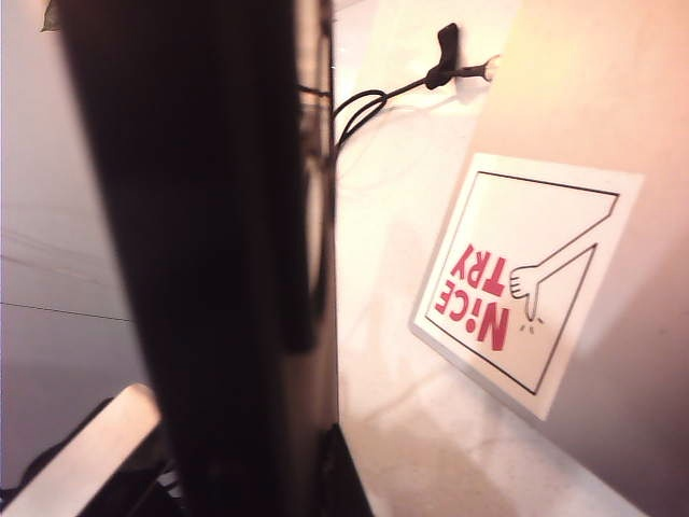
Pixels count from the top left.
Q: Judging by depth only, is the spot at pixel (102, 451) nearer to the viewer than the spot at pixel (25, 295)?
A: Yes
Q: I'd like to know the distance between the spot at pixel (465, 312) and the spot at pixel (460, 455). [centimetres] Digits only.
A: 6.7
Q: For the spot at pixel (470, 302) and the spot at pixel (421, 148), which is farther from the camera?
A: spot at pixel (421, 148)
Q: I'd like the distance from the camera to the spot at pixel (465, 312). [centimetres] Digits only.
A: 22.0
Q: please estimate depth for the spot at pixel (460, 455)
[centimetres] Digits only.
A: 22.8
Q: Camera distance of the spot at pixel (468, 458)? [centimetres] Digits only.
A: 22.3
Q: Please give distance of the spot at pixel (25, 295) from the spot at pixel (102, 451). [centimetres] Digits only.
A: 95.6
